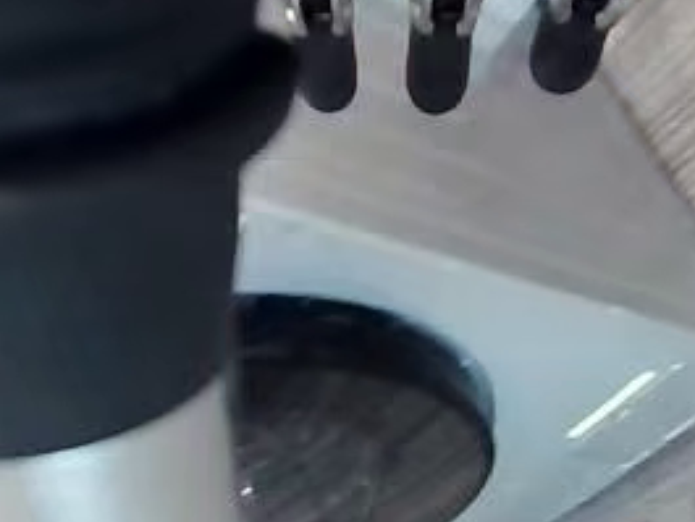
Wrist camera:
<question>From where this photo was taken, how far away is pixel (609, 431), in centimeters? Roughly is fine. Write numbers in words.</question>
<answer>Sixty-four centimetres</answer>
<question>What distance is pixel (586, 263) from the camera at, in centimeters? Roughly is fine. Write numbers in words.</question>
<answer>Forty-nine centimetres</answer>
<question>Which would the camera see as farther away: pixel (302, 379) or pixel (507, 169)?</question>
<answer>Pixel (507, 169)</answer>
